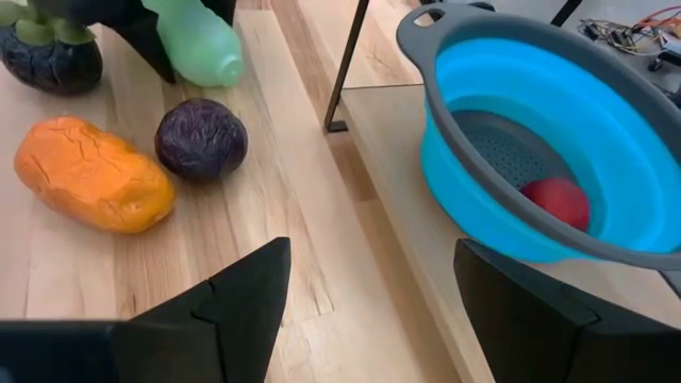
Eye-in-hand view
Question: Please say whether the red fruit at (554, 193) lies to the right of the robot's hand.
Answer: Yes.

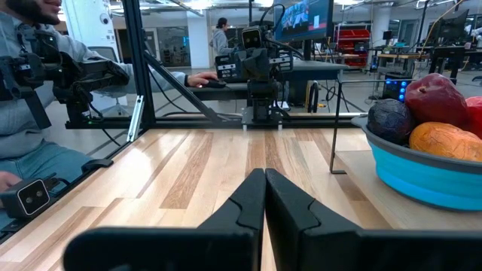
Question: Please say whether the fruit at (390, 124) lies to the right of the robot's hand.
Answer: Yes.

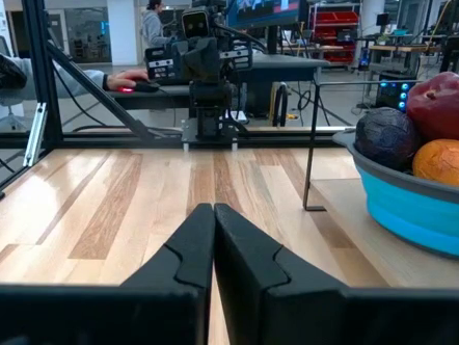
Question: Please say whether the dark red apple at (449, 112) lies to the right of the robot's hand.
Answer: Yes.

